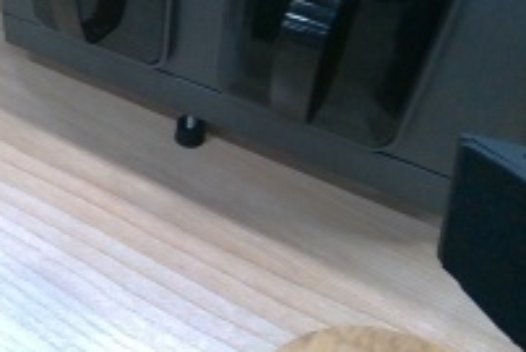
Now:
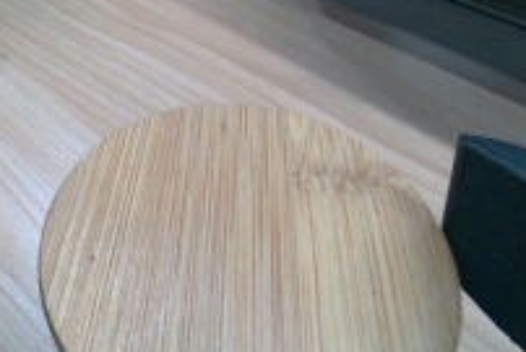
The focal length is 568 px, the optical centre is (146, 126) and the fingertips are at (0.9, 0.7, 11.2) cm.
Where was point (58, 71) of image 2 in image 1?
out of view
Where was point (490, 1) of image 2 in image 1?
[100, 45]
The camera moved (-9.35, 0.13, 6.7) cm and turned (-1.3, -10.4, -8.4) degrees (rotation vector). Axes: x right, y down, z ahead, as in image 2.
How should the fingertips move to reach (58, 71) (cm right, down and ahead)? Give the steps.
Match in image 1: out of view, so can't triangulate
Estimated depth ≈ 26.4 cm
Right of the camera = (x − centre x) × depth / focal length = (58 − 146) × 26.4 / 568 = -4.1 cm
Down from the camera = (y − centre y) × depth / focal length = (71 − 126) × 26.4 / 568 = -2.6 cm
From the fingertips = (right, down, depth) − fingertips = (-4.1, -2.6, 26.4) − (0.9, 0.7, 11.2) = (-5.0, -3.3, 15.2) cm
Would closing now pinch that exact spot? no
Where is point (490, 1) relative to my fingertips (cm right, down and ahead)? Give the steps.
Match in image 1: (100, 45)
Lens distortion: small
Corrected for the turn = (100, 45) rotated by (1.3, 10.4, 8.4) degrees = (216, 33)
Shift in x = 216 − 490 = -274 px
Pixels from centre = 216 − 146 = 70 px
Depth = (focal length × move right − pixels from centre × move ahead) / shift = (568 × (-9.35) − 70 × 6.7) / (-274) = (-5310.8 − 469) / (-274) = -5779.8 / (-274) = 21.1 cm
Right of the camera = (x − centre x) × depth / focal length = (490 − 146) × 21.1 / 568 = 12.8 cm
Down from the camera = (y − centre y) × depth / focal length = (1 − 126) × 21.1 / 568 = -4.6 cm
From the fingertips = (right, down, depth) − fingertips = (12.8, -4.6, 21.1) − (0.9, 0.7, 11.2) = (11.9, -5.3, 9.9) cm
Would closing now pinch that exact spot? no
